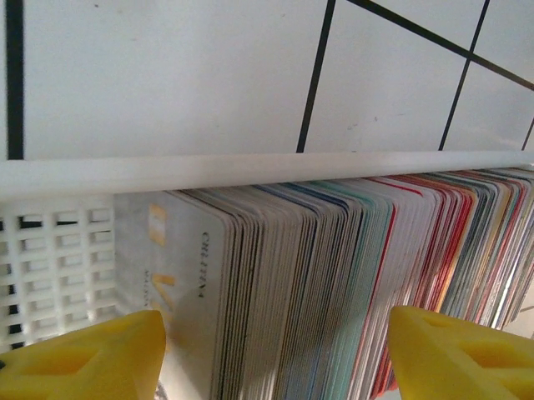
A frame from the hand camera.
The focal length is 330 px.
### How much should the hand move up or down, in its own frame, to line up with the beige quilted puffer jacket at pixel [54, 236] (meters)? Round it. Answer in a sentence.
I can't find the beige quilted puffer jacket in this picture.

